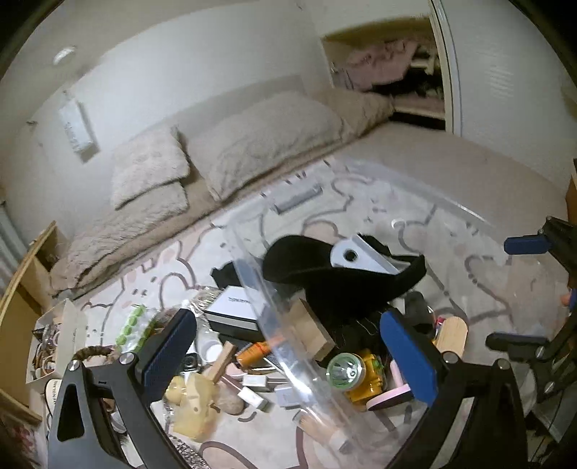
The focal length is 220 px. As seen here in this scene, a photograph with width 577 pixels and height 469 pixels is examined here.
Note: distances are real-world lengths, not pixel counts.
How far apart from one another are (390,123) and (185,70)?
111.0 centimetres

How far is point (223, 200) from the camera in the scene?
2.609 ft

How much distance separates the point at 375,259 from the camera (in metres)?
0.384

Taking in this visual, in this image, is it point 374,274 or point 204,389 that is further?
point 204,389

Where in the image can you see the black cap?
(335, 274)

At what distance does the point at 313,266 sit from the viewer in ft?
1.166

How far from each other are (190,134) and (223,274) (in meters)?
0.882

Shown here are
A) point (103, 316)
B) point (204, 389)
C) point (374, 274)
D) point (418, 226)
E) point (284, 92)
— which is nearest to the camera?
point (374, 274)

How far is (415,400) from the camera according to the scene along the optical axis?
22.4cm

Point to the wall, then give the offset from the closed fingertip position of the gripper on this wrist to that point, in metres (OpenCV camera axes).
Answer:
(188, 72), offset (-0.500, -0.926, 0.652)

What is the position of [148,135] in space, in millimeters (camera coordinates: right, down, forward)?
(-650, -530, 802)

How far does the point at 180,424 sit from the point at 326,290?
1.056 feet

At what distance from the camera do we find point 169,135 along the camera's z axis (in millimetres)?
828

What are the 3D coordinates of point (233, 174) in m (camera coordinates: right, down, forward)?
(-0.199, -0.275, 0.790)

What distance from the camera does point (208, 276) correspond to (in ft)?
1.778

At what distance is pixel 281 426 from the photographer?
254mm

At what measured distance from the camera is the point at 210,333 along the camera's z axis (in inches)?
16.20

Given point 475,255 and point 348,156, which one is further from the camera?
point 348,156

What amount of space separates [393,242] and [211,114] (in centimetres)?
107.8
